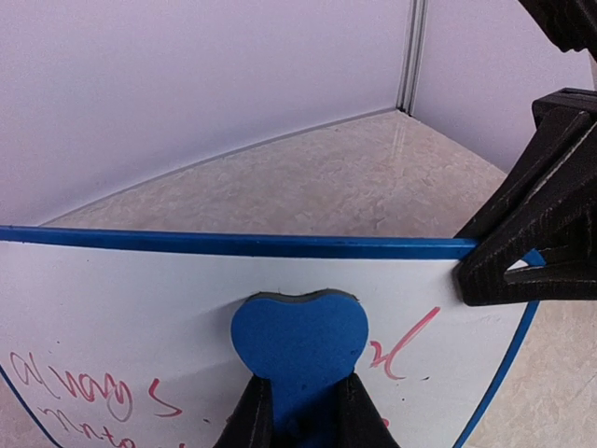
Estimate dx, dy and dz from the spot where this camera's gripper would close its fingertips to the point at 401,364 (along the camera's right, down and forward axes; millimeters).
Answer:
(37, 1, 17)

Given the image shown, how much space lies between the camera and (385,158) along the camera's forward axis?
55.0cm

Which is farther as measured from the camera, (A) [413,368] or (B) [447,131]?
(B) [447,131]

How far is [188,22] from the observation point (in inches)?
16.15

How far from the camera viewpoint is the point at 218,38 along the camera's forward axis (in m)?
0.45

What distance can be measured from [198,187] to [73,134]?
220 millimetres

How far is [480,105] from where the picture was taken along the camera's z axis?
59.9 centimetres

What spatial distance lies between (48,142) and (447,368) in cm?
54.7

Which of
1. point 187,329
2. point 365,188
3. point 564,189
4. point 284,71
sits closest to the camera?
point 564,189

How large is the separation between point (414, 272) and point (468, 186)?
472mm

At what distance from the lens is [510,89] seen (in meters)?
0.52

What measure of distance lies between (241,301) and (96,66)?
455mm

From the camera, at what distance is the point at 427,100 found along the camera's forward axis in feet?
2.37

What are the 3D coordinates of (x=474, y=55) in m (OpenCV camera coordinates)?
(0.365, -0.352, 0.558)

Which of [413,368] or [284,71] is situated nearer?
[413,368]

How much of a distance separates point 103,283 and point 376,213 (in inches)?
15.00

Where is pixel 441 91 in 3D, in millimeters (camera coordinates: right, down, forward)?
(330, -308, 674)

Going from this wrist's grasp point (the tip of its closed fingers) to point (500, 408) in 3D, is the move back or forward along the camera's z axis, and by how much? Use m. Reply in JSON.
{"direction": "forward", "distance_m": 0.142}

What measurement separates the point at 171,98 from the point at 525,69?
25.07 inches

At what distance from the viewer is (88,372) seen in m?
0.12

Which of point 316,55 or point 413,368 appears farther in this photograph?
point 316,55

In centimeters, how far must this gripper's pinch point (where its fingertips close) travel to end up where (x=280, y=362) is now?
1.7

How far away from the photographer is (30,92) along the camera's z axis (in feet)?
1.08

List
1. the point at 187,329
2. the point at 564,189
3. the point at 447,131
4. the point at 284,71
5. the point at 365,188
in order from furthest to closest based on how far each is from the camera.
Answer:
the point at 447,131
the point at 284,71
the point at 365,188
the point at 187,329
the point at 564,189

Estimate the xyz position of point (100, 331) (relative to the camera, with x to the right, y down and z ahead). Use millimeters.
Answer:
(-82, 44, 114)

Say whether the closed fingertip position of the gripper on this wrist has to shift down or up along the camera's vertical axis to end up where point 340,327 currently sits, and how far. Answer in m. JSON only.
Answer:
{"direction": "up", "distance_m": 0.023}

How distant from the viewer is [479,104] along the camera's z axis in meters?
0.60
